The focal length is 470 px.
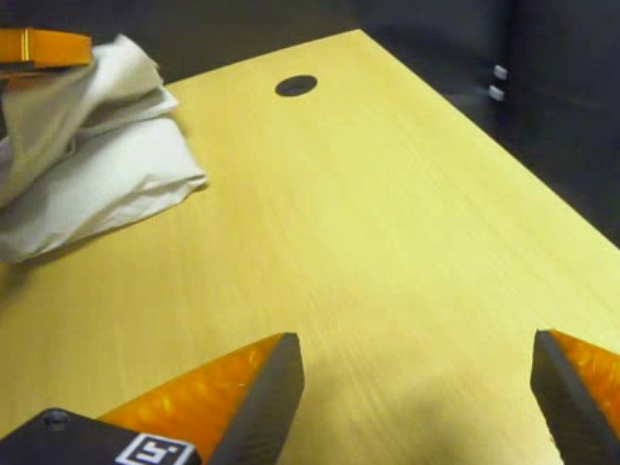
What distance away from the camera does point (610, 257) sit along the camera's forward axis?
0.259 metres

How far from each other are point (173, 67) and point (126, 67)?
20.2cm

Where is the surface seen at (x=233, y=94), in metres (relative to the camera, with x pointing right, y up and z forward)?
(-0.103, 0.194, 0.551)

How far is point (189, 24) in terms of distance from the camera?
0.541 meters

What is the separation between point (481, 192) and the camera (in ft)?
1.118

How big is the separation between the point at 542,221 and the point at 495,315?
0.095m

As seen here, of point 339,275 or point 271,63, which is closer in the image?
point 339,275

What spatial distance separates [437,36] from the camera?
1.979 ft

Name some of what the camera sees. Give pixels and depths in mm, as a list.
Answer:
- bare wooden desk [380, 251]: 327 mm

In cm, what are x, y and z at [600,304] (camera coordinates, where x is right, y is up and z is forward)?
(17.6, -6.0, 24.0)

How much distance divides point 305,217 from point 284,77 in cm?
28.0

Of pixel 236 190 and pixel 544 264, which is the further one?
pixel 236 190

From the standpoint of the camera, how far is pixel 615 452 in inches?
2.86

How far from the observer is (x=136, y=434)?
0.300ft

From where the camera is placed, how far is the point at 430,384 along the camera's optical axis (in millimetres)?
244

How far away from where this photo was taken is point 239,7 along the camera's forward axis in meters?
0.542

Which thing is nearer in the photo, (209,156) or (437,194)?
(437,194)

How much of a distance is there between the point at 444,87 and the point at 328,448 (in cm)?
63.5
